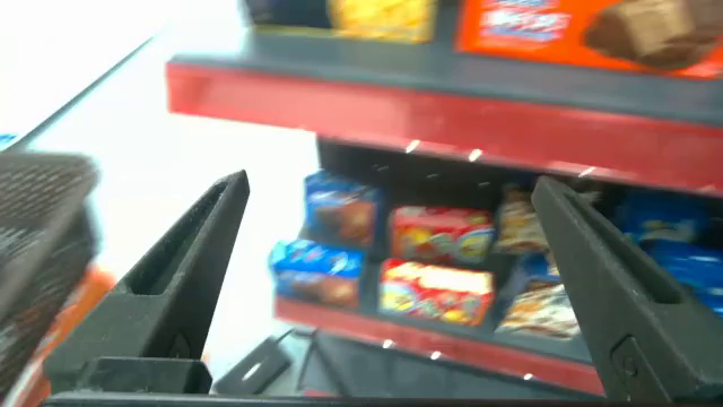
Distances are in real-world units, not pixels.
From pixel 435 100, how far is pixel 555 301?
33.1 centimetres

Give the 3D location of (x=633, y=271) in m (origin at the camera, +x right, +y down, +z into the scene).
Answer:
(0.064, 0.015, 0.088)

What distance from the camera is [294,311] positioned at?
23.97 inches

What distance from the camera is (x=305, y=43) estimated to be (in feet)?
0.976

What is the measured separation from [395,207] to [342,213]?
9.3 centimetres

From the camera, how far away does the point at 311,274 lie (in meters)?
0.533

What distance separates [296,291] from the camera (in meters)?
0.578

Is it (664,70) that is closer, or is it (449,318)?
(664,70)

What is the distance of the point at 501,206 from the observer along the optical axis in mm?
540

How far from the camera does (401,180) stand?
591 mm

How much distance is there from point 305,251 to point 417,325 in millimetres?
195

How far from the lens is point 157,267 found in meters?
0.087

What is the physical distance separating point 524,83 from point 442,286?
0.313 m

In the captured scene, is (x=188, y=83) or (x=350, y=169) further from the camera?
(x=350, y=169)

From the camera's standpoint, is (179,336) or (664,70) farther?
(664,70)

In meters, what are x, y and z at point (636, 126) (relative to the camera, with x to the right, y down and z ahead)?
(0.167, -0.050, 0.225)

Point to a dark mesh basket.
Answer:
[40,226]

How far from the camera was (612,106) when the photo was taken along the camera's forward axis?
234 mm
